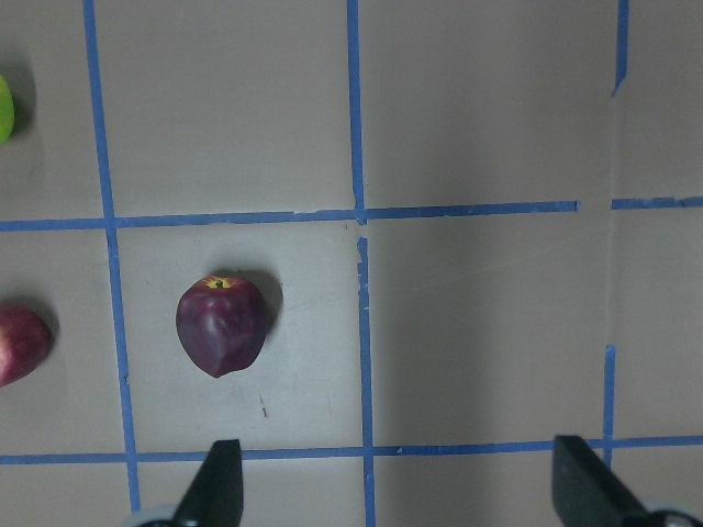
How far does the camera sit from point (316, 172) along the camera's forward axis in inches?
18.81

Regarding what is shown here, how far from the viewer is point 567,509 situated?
135mm

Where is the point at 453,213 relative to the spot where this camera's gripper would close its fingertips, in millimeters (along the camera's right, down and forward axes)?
(81, -107, 321)

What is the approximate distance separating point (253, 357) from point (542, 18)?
15.78 inches

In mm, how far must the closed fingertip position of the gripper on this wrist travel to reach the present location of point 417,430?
371

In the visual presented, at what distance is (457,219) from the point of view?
48.2cm

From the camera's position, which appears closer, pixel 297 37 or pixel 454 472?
pixel 297 37

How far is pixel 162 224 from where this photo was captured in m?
0.486

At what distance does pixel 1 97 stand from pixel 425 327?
431 millimetres

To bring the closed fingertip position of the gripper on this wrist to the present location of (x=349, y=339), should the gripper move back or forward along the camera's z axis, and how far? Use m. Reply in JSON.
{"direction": "forward", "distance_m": 0.339}

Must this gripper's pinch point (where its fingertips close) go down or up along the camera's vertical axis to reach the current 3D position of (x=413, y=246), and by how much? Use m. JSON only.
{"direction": "up", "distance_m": 0.076}

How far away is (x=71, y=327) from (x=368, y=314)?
0.958ft

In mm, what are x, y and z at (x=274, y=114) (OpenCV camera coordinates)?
(-74, -140, 471)

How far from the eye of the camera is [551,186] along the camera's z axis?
477 mm

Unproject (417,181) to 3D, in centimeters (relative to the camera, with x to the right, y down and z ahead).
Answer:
(6.0, -7.9, 47.8)

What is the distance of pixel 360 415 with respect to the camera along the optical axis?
510 millimetres

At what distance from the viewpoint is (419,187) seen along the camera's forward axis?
1.570ft

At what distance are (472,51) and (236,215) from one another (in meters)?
0.265

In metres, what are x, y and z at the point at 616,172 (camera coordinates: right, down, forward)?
(0.244, -0.086, 0.474)

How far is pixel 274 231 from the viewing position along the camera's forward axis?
1.595 feet

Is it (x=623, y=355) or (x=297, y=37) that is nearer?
(x=297, y=37)

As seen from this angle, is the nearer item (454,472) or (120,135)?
(120,135)

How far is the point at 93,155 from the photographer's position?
1.567ft

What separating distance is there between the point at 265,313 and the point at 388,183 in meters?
0.166

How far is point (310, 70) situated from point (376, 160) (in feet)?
0.332
